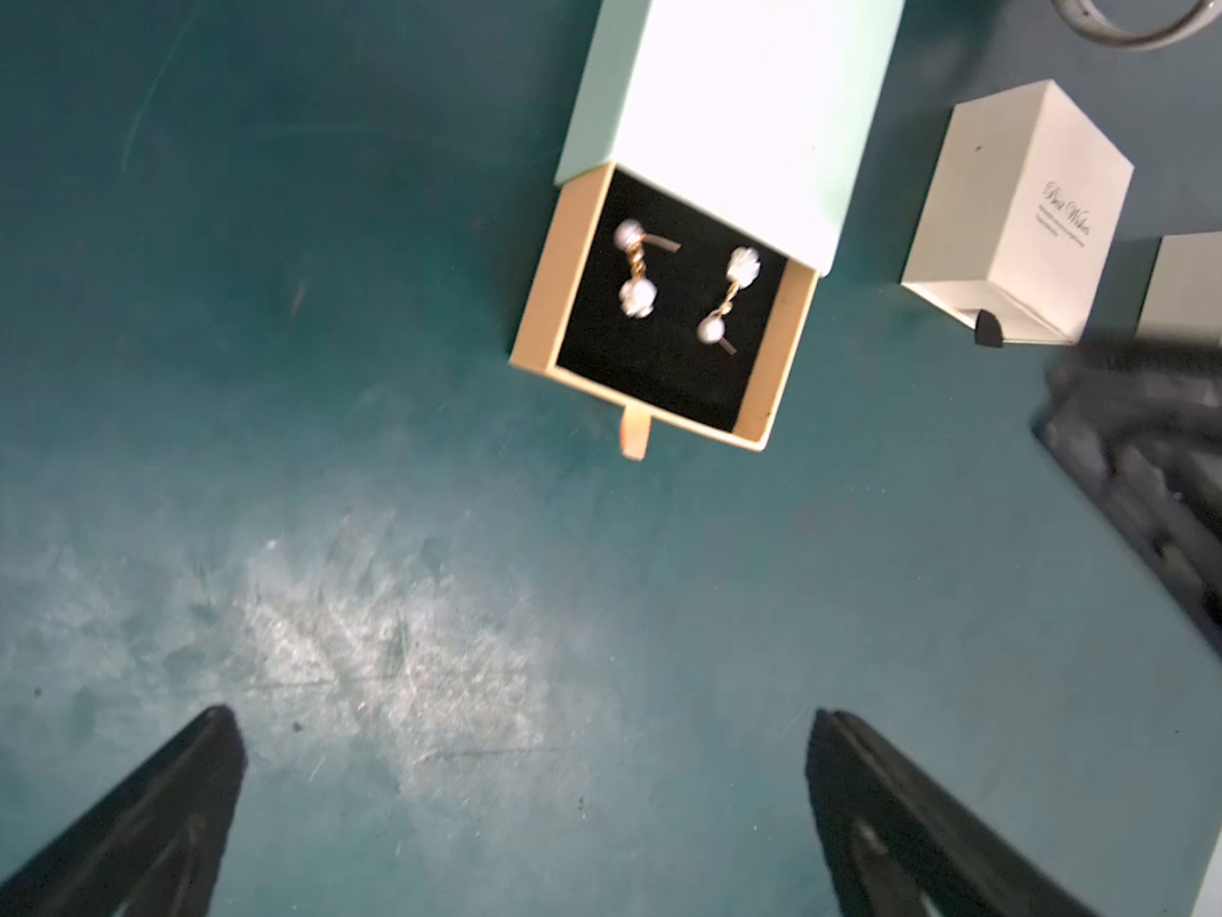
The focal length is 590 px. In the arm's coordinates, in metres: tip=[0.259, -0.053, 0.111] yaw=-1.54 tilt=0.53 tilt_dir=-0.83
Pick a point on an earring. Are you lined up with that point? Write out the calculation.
Earring: at (638, 291)
Spot straight below the gripper: (401, 548)
Offset right in the image: about 0.066 m
Offset up in the image: about 0.075 m
Image right, in the arm's axes = (cos(yaw), sin(yaw)) = (cos(-1.54), sin(-1.54)) = (0.031, -1.000)
Image up, in the arm's axes = (-sin(yaw), cos(yaw)) = (1.000, 0.031)
Move = offset right * image right + offset up * image up = 0.066 * (0.031, -1.000) + 0.075 * (1.000, 0.031) = (0.077, -0.064) m
Goal = tip + move = (0.259, -0.053) + (0.077, -0.064) = (0.336, -0.117) m
Distance to move = sqrt(0.077^2 + (-0.064)^2) = 0.100 m
Lined up (within 0.02 m)? 0.100 >= 0.02, so no
